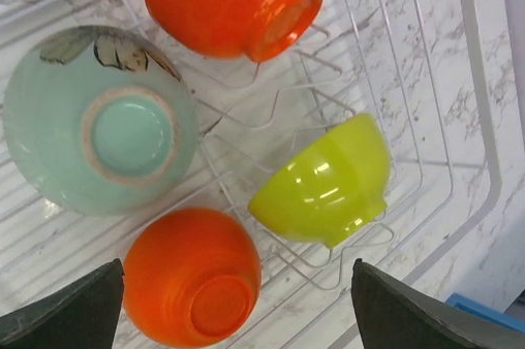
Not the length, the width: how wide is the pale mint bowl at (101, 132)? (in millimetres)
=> approximately 108 mm
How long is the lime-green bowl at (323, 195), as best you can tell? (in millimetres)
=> approximately 96 mm
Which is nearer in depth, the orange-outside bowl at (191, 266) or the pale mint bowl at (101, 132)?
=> the pale mint bowl
